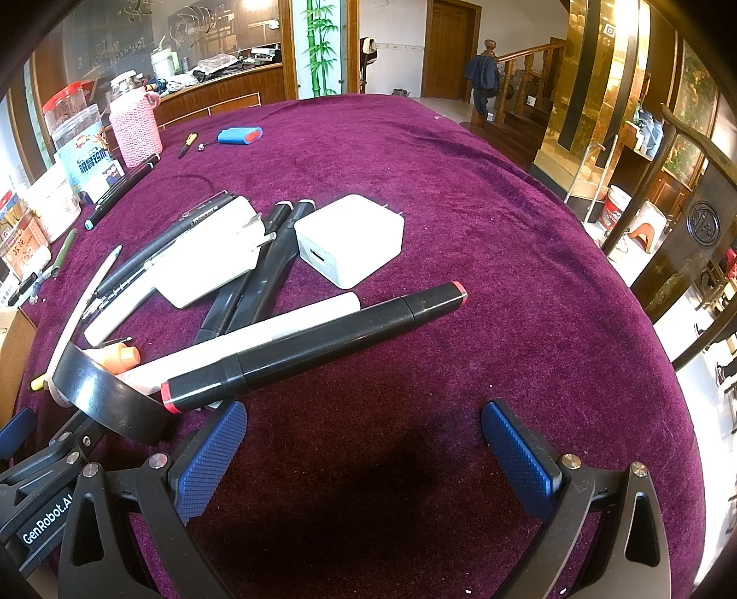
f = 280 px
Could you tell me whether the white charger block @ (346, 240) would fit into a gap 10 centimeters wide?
yes
